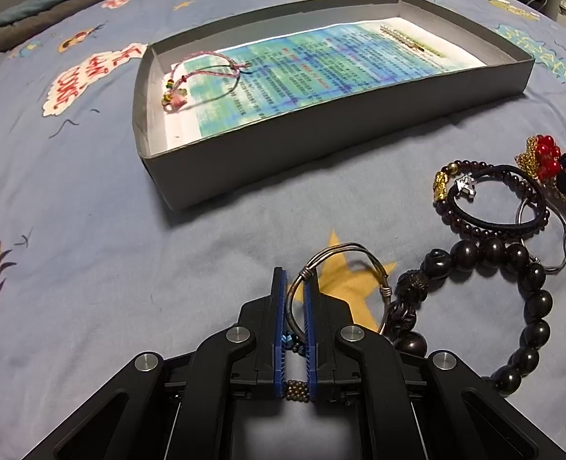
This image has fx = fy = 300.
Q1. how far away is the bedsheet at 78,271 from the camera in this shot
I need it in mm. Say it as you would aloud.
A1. One hundred twenty-nine millimetres.

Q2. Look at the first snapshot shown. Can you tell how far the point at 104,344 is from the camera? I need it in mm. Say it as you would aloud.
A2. One hundred six millimetres.

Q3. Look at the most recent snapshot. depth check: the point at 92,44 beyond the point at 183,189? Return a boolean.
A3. True

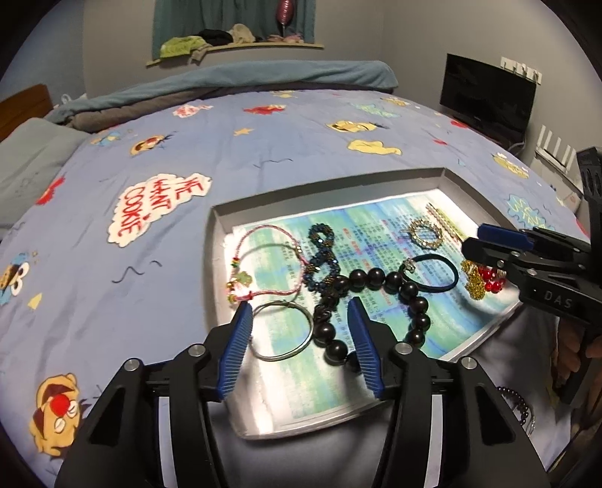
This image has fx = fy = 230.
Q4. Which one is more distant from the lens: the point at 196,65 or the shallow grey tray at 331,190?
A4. The point at 196,65.

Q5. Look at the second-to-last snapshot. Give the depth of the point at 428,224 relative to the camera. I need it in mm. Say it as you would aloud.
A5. One hundred twenty-nine millimetres.

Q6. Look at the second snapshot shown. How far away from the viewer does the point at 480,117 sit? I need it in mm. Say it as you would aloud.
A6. Nine hundred eighty-four millimetres.

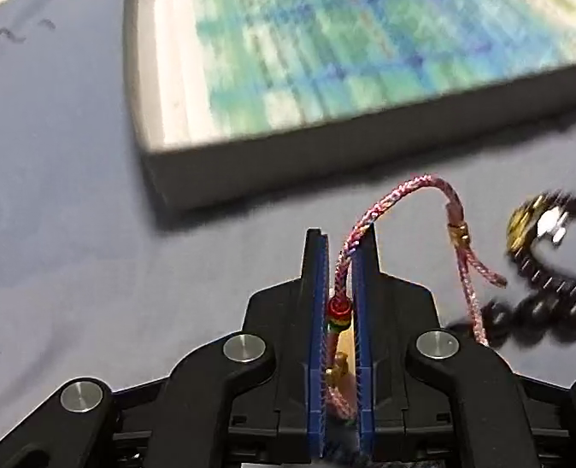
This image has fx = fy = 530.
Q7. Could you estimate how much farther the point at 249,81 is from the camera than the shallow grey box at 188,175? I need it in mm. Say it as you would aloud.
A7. Fifty-nine millimetres.

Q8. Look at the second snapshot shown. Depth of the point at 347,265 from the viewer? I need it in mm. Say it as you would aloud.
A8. One hundred ninety-two millimetres.

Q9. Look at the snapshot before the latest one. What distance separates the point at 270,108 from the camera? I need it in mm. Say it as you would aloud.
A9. Five hundred ninety millimetres.

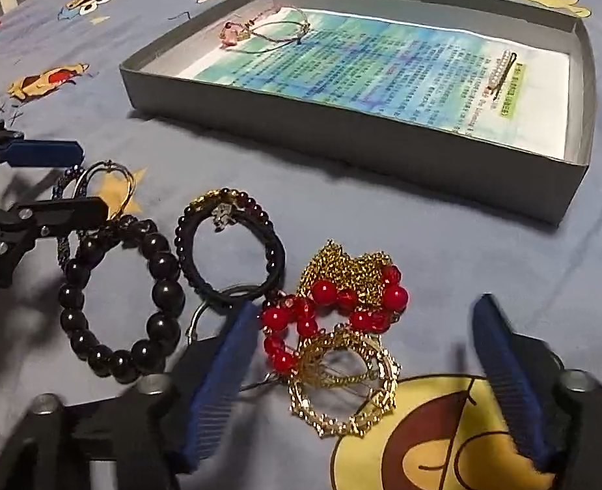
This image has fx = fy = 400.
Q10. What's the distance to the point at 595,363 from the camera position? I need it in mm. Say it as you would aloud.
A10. One hundred thirteen millimetres.

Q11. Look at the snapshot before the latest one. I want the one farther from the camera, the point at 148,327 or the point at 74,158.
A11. The point at 74,158.

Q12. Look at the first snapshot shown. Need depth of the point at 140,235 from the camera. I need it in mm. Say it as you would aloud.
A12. One hundred forty-one millimetres.

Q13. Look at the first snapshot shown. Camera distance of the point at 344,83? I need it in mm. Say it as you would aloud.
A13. One hundred ninety-four millimetres.

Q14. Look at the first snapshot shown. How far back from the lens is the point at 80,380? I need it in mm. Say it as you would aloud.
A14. Ninety-four millimetres.

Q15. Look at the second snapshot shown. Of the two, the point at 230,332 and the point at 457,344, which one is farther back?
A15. The point at 457,344.

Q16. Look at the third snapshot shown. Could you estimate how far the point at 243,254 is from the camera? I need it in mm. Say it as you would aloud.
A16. One hundred ninety-nine millimetres.

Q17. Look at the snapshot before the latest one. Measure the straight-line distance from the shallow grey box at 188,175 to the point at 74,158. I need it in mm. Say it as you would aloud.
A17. Seventy-five millimetres.

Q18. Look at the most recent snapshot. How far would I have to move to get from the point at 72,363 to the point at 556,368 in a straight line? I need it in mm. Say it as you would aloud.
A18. Two hundred one millimetres.

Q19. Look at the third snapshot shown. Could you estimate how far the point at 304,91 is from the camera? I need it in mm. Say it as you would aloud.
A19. Two hundred forty-three millimetres.

